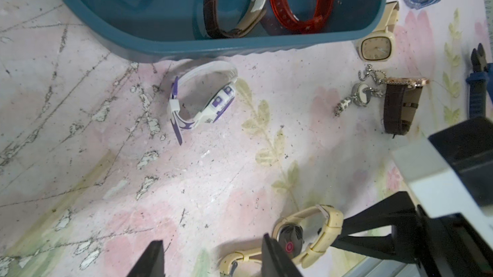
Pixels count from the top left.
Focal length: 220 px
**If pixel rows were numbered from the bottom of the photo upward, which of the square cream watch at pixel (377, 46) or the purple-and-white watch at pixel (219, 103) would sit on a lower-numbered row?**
the purple-and-white watch

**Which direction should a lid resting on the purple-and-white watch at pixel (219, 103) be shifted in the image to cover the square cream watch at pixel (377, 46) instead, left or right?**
right

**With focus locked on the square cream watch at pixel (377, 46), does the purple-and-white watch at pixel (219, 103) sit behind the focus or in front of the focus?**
in front of the focus

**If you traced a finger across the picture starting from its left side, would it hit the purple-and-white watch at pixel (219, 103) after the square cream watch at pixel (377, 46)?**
no

